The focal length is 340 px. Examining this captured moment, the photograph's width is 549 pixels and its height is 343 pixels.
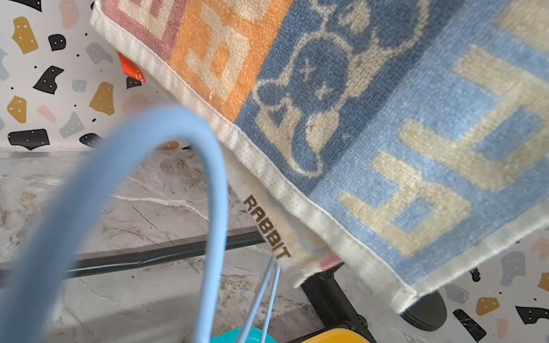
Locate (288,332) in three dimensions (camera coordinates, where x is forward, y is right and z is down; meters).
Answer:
(0.452, 0.017, 0.204)

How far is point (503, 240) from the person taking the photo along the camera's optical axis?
147 millimetres

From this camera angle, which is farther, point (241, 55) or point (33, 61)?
point (33, 61)

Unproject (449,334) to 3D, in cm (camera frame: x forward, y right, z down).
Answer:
(60.1, 26.8, 24.8)

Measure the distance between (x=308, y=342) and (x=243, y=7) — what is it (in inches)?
13.00

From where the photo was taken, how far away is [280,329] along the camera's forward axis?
17.68 inches

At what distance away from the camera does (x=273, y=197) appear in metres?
0.191

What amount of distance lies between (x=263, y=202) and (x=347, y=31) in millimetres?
88

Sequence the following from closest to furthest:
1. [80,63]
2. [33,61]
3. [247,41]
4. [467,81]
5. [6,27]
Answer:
1. [467,81]
2. [247,41]
3. [6,27]
4. [33,61]
5. [80,63]

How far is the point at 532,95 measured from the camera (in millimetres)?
134

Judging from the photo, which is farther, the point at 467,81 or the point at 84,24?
the point at 84,24

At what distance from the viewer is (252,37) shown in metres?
0.174

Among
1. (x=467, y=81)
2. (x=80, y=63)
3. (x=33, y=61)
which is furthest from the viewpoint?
(x=80, y=63)

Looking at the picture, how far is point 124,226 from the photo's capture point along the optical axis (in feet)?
1.416

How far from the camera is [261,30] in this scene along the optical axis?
0.563 feet

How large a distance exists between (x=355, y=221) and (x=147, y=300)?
30.8 cm

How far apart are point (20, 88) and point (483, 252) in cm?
48.4

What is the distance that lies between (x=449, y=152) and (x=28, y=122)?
49.0 centimetres

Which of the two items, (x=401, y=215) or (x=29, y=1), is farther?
(x=29, y=1)

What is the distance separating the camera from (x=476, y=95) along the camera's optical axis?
0.140m

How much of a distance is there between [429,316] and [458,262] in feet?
1.624

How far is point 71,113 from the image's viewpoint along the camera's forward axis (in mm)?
449

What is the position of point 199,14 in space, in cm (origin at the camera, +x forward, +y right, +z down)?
(18.6, -4.2, -7.8)
